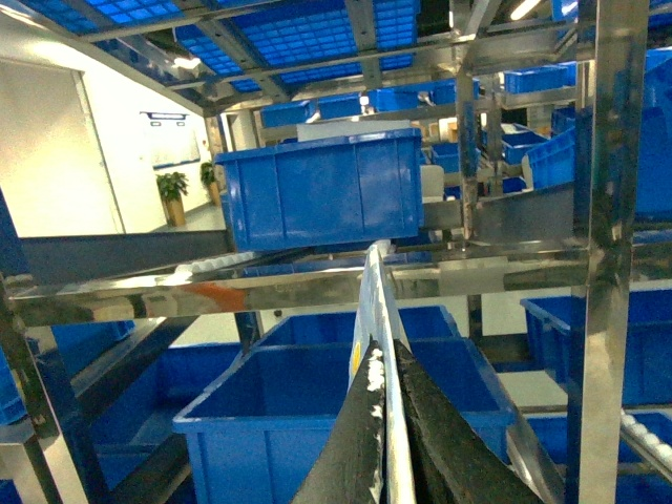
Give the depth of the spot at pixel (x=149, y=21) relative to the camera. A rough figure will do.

66 centimetres.

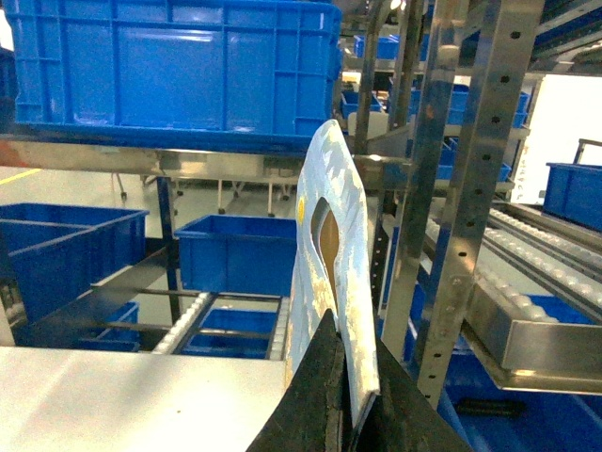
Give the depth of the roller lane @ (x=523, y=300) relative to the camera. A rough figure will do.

53 centimetres.

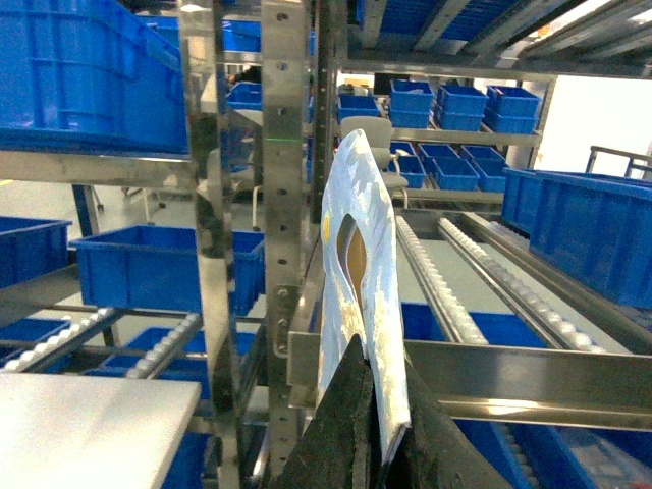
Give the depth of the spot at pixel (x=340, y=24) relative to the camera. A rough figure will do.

86 centimetres.

